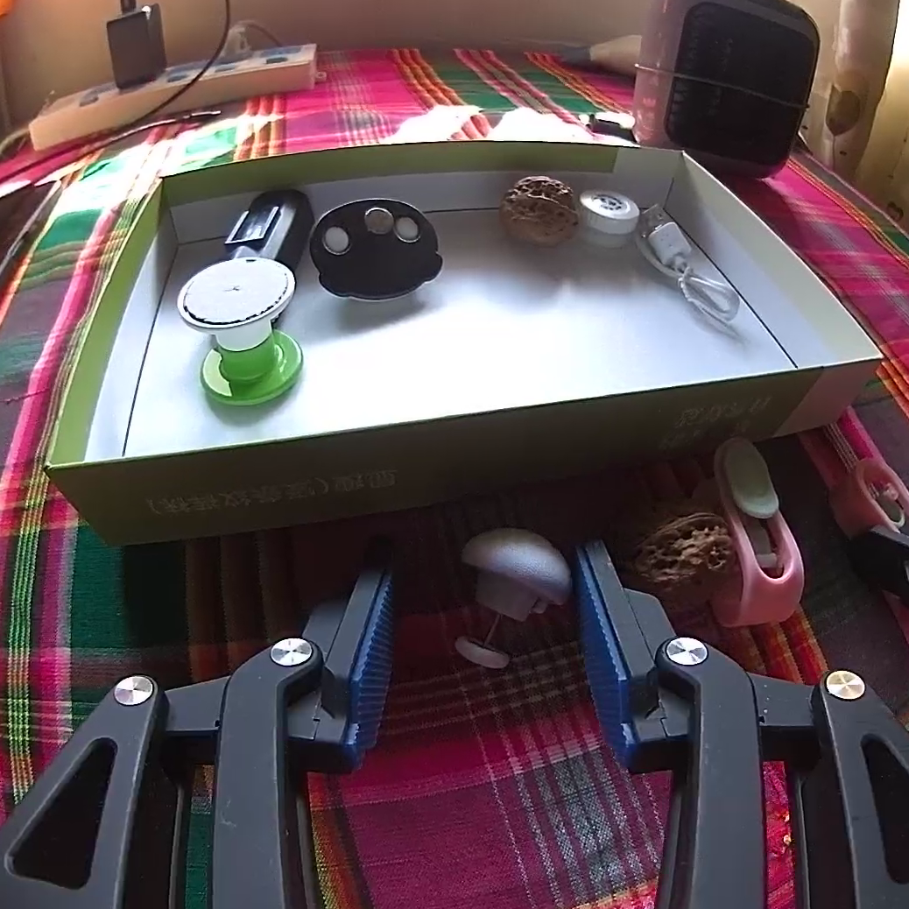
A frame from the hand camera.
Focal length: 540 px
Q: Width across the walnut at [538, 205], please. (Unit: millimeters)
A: 31 mm
